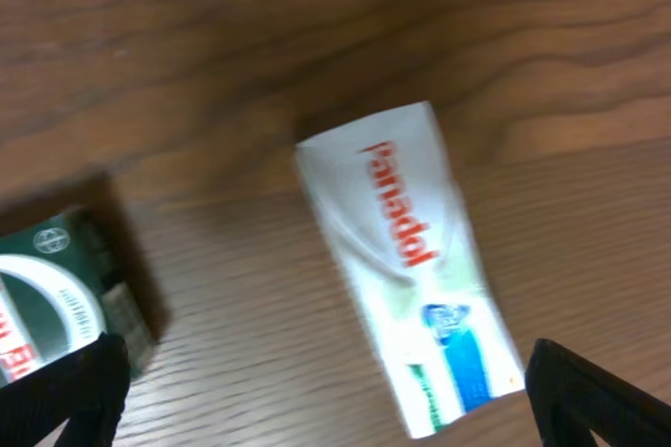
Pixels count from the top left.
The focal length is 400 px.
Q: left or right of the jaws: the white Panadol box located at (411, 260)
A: Right
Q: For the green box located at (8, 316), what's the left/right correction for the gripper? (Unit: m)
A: 0.104 m to the left
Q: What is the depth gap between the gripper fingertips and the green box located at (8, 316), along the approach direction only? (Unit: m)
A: 0.033 m
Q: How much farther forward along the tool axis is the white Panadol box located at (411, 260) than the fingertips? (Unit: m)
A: 0.053 m
